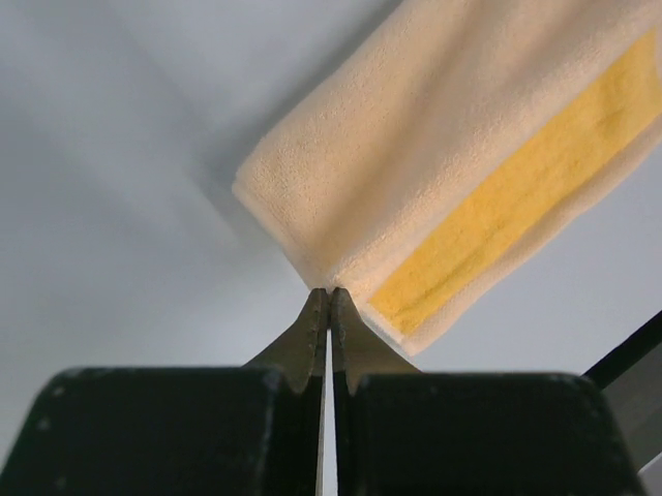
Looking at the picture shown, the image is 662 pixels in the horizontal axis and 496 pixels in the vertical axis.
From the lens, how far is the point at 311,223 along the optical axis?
192 mm

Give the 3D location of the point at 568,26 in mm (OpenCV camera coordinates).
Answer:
(111, -107, 189)

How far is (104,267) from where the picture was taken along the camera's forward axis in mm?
185

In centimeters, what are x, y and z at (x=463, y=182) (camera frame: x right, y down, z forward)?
(5.9, -3.1, 18.4)

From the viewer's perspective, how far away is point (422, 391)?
33 mm

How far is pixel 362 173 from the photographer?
193 mm

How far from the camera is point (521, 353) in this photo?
0.278 meters

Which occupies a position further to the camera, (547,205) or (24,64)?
(547,205)

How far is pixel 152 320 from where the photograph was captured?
200mm

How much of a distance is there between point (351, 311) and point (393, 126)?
10.8cm

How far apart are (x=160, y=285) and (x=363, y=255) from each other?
0.103 m

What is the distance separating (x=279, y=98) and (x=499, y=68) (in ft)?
0.336

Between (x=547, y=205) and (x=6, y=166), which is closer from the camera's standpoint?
(x=6, y=166)

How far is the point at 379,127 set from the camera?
19.0 centimetres

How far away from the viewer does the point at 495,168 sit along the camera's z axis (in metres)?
0.214

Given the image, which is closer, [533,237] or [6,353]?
[6,353]

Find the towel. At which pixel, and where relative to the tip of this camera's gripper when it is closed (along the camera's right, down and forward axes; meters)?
(455, 176), offset (0.056, -0.051, 0.030)

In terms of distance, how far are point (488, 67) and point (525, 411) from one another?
19.1cm
